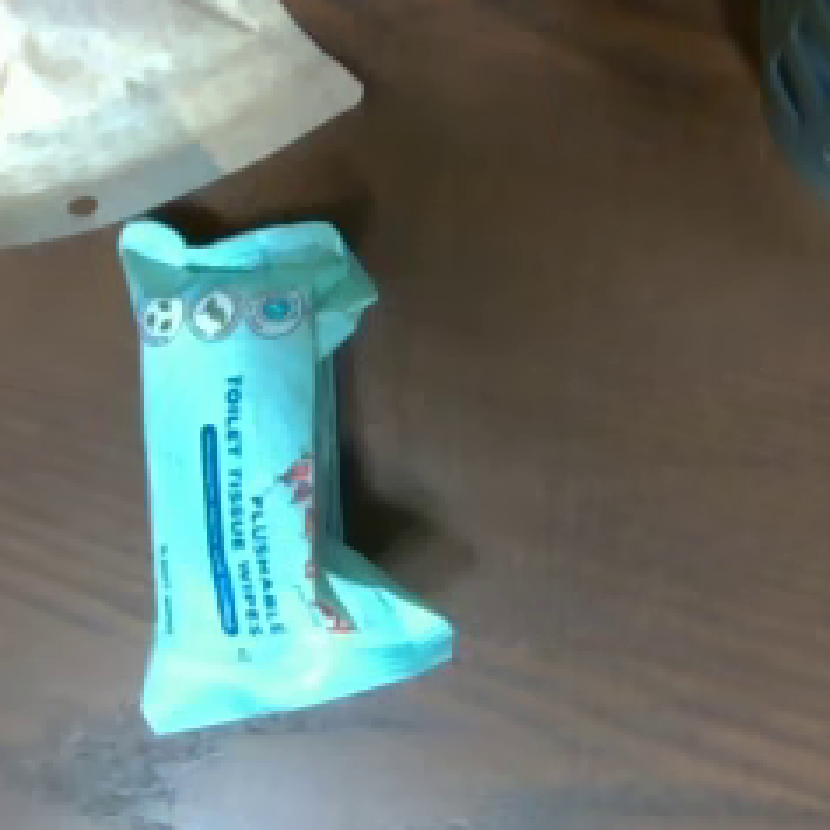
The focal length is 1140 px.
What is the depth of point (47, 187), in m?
0.293
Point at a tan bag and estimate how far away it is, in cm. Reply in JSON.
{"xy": [50, 61], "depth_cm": 29.9}
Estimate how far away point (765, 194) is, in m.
0.313
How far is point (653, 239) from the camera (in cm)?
31.4
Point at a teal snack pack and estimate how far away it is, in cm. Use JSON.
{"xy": [292, 628], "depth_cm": 25.9}
